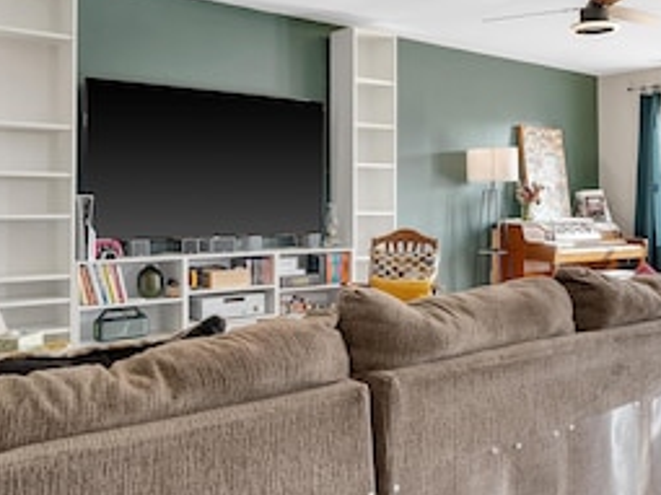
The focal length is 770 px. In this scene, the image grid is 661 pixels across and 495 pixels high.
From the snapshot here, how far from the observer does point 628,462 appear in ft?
6.71

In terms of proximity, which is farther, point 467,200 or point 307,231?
point 467,200

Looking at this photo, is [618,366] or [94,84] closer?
[618,366]

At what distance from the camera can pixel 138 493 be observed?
125 cm

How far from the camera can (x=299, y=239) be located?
5.74 m

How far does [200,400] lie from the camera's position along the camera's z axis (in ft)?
4.59

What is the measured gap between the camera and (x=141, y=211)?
193 inches

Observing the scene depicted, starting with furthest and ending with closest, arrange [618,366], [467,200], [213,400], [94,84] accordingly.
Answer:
[467,200], [94,84], [618,366], [213,400]

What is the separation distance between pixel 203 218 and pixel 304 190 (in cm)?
81

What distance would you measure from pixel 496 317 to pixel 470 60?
17.3 ft

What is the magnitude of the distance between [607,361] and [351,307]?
76 cm

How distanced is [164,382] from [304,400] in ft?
0.83

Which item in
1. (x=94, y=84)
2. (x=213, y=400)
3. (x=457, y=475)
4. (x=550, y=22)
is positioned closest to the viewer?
(x=213, y=400)

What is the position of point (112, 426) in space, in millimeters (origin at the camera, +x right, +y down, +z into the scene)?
(-343, 282, 1307)

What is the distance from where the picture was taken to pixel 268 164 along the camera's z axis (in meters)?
5.41

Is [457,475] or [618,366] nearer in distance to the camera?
[457,475]

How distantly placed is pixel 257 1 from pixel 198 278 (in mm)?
1903

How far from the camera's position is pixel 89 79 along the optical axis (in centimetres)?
469

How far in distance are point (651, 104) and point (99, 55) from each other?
513cm

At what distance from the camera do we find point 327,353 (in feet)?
5.12

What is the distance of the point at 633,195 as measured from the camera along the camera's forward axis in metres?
7.53

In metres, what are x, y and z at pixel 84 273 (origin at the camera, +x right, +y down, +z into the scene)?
(-1.39, 0.13, 4.62)

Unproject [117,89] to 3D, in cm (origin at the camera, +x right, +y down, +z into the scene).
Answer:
(-127, -97, 477)
